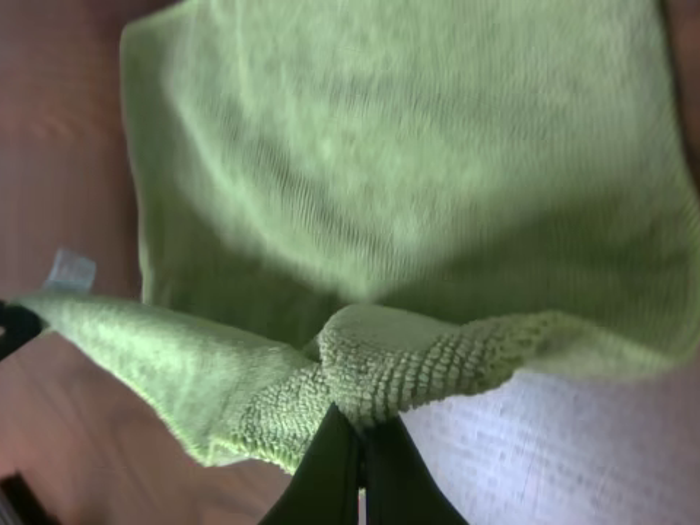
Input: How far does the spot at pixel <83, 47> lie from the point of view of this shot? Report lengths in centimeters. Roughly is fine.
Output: 36 centimeters.
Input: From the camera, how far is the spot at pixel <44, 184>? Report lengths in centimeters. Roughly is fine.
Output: 43 centimeters.
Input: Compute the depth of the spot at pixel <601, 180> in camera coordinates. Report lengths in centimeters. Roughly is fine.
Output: 14 centimeters.
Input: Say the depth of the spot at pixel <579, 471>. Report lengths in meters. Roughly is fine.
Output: 0.15 meters.
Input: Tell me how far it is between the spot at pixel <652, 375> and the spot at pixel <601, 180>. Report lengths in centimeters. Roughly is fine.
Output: 6 centimeters.
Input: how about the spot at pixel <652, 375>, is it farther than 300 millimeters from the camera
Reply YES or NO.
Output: NO.
